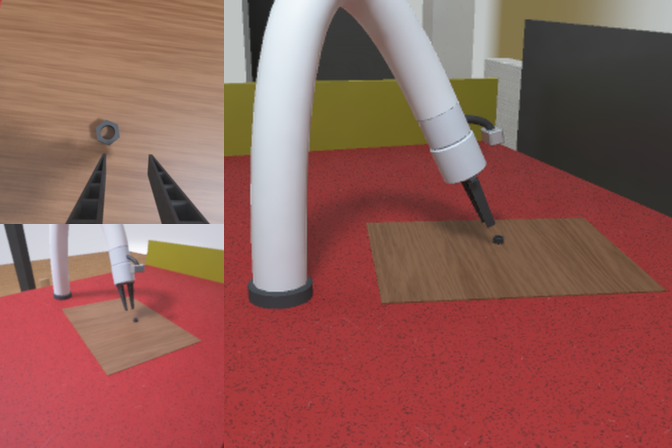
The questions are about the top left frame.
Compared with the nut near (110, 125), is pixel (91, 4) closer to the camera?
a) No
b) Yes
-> a)
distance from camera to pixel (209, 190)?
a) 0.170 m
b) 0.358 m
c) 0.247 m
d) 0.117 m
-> a)
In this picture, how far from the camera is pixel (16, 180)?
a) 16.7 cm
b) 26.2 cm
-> a)
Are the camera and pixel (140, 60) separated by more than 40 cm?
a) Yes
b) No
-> b)
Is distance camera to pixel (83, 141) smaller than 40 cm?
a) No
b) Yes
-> b)
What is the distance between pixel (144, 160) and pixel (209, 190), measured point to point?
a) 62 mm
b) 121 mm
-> a)
